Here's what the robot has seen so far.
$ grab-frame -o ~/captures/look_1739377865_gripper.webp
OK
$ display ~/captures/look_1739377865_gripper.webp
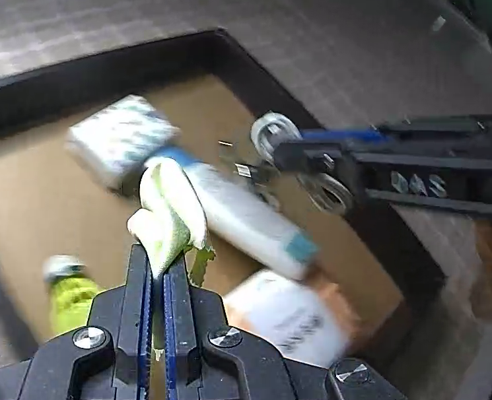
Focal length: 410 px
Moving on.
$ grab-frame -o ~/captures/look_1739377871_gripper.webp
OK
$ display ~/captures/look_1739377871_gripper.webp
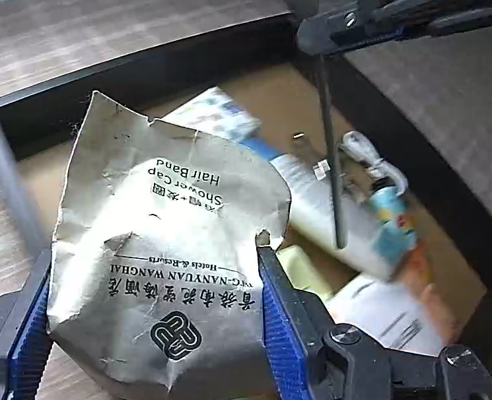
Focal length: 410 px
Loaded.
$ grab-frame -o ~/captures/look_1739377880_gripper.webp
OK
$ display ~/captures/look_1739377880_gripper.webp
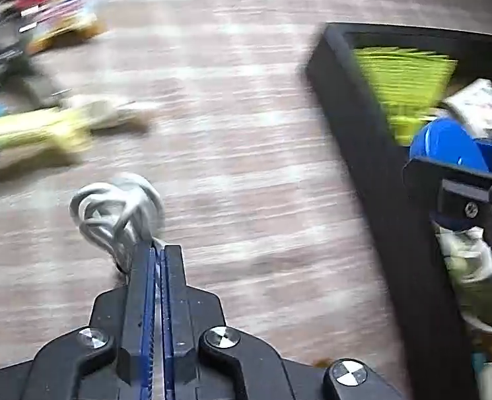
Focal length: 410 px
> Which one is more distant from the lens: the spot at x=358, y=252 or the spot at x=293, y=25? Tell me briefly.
I'd go with the spot at x=293, y=25.
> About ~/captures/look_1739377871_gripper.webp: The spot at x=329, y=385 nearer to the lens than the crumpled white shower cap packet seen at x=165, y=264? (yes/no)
Yes
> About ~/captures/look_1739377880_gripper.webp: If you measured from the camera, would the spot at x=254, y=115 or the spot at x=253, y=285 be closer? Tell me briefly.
It's the spot at x=253, y=285.
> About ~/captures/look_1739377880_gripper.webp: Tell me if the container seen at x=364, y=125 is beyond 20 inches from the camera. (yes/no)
No
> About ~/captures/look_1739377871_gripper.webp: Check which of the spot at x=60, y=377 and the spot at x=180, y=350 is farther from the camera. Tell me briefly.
Probably the spot at x=60, y=377.
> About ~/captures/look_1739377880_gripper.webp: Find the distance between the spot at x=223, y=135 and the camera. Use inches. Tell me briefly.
It's about 9.4 inches away.
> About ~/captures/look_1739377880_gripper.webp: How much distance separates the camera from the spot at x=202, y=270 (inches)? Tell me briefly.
Close to 8.0 inches.
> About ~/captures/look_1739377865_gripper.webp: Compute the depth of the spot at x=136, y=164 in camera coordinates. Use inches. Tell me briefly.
Somewhere near 11.8 inches.
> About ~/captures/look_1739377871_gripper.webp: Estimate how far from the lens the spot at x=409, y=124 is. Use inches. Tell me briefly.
Approximately 13.8 inches.
